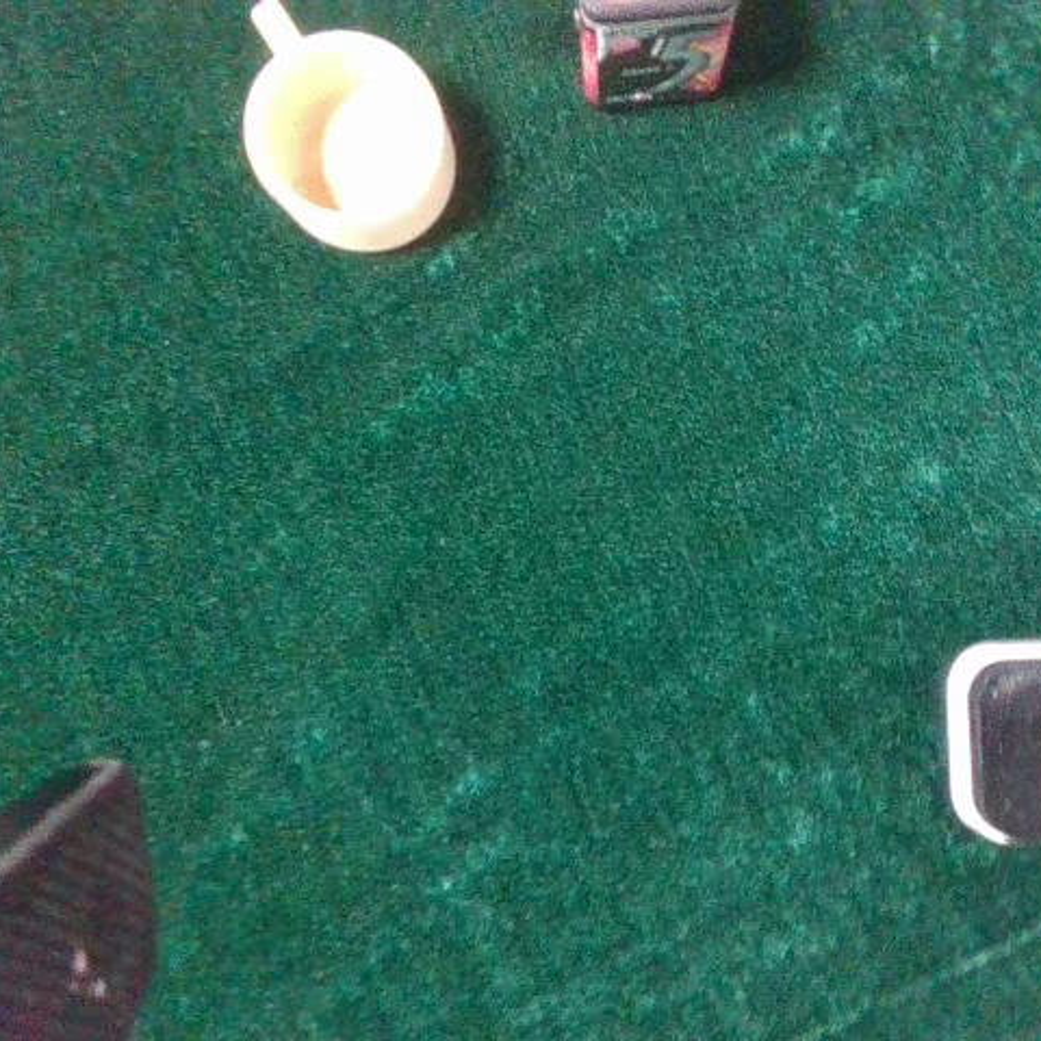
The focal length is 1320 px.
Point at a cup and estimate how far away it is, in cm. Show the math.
Position in the image: (339, 87)
Endpoints: (243, 119), (450, 137)
Size in the image = √((450 − 243)² + (137 − 119)²) = 208 px
True size ≈ 5.9 cm
Depth = focal length × true size ÷ size in the image = 1320 × 5.9 ÷ 208 = 37.4 cm
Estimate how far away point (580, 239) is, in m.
0.42
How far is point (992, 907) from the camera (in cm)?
41.8
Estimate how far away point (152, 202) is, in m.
0.42
